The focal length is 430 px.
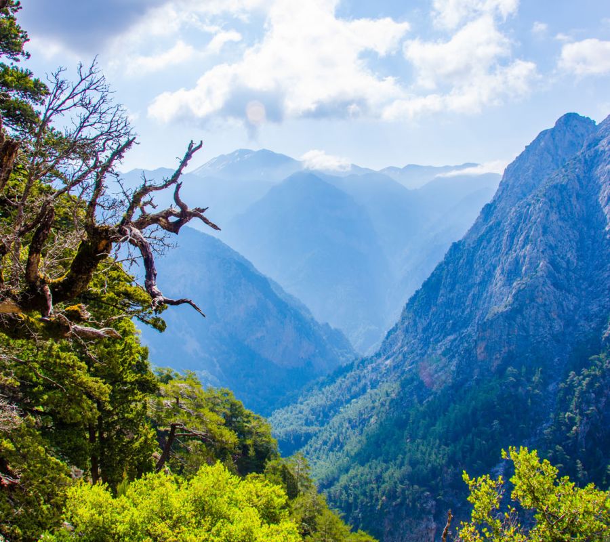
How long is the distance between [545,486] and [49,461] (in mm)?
21118

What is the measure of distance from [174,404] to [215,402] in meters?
24.6

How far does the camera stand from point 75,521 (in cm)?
1492

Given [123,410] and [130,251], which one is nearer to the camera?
[130,251]

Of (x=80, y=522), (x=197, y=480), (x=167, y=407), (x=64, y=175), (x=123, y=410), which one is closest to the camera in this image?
(x=64, y=175)

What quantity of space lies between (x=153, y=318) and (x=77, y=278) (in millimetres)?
3985

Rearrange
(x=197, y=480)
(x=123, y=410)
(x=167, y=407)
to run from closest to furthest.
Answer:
(x=197, y=480) < (x=123, y=410) < (x=167, y=407)

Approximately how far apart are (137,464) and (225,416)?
3555cm

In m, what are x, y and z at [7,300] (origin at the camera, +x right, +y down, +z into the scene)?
(-6.25, 0.62, 8.94)

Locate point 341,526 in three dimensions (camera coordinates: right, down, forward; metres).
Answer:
(3.73, 25.85, 43.00)

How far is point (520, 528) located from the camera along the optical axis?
20.3 m

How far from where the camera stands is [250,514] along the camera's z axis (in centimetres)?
1700

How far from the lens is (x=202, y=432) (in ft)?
114

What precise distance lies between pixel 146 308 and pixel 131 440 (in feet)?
42.8

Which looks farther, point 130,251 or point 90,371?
point 90,371

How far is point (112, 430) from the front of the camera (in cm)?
2173

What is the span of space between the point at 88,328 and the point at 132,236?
2.73 metres

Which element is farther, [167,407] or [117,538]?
[167,407]

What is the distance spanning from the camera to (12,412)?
1593cm

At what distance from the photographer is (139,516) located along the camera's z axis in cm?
1498

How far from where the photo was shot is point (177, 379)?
51094 mm

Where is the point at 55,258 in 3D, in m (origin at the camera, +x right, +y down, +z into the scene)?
(-6.86, -0.35, 11.73)

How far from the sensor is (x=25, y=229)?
895 cm
